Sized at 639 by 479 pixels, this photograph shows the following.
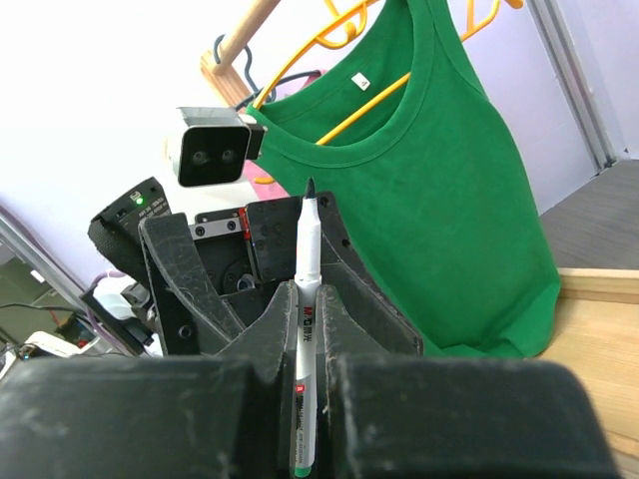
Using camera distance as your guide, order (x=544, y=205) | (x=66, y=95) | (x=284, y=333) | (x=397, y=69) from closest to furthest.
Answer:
(x=284, y=333), (x=397, y=69), (x=66, y=95), (x=544, y=205)

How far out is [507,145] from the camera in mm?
460

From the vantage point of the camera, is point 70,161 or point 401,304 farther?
point 70,161

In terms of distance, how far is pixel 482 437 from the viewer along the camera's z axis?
0.03 m

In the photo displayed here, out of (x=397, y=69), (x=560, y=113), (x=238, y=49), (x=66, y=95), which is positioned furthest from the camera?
(x=560, y=113)

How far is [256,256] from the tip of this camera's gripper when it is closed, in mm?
94

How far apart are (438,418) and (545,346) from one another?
0.59 metres

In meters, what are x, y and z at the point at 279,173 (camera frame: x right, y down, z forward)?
(-0.036, -0.072, 0.399)

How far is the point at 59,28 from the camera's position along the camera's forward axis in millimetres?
631

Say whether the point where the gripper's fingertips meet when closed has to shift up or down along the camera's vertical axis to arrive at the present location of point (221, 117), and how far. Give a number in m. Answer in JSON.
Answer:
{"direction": "up", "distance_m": 0.092}

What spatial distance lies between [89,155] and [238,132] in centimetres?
59.4

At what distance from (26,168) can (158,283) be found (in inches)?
26.27

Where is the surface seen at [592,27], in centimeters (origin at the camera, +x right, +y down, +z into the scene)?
(48.3, -37.6, 67.4)

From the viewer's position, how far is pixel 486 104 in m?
0.44

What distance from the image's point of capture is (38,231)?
0.72 meters

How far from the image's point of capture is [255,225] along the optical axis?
0.785 feet

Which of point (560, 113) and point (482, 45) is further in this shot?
point (560, 113)

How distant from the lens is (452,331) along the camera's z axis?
0.53 metres

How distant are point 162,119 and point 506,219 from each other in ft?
1.92

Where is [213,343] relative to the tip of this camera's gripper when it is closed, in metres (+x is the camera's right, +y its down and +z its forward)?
(-0.047, 0.031, 0.041)

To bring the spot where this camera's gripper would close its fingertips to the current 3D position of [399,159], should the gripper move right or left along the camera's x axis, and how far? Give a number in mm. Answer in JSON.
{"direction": "right", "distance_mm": 96}

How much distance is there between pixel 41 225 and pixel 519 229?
2.616 ft

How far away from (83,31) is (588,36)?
2.852 ft

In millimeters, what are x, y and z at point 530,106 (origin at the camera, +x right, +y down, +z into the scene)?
(431, -274, 773)

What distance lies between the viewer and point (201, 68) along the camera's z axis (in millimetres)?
584

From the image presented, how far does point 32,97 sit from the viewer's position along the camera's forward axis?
0.66 meters

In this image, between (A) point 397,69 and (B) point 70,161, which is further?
(B) point 70,161
